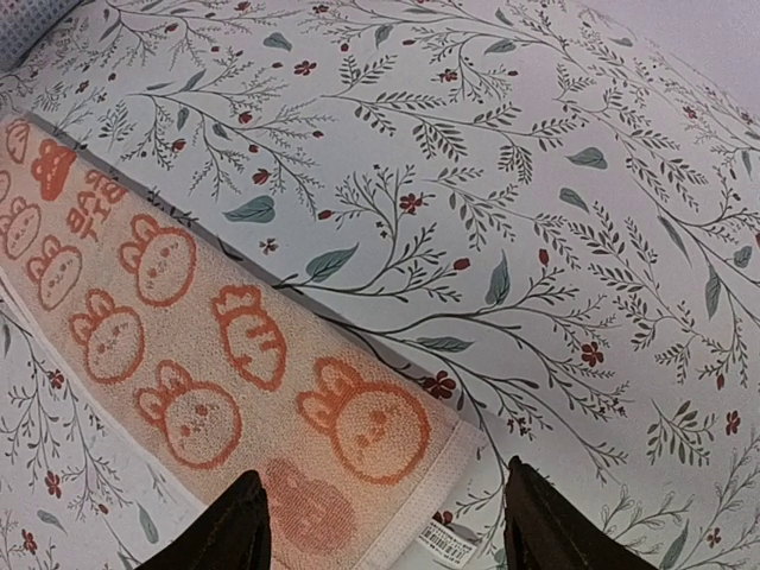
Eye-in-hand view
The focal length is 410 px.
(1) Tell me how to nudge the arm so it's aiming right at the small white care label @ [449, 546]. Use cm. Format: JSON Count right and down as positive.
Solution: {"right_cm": 3.4, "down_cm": 11.5}
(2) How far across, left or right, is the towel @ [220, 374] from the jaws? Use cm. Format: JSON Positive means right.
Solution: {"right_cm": -8.8}
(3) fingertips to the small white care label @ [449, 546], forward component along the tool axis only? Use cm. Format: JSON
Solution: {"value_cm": 4.1}
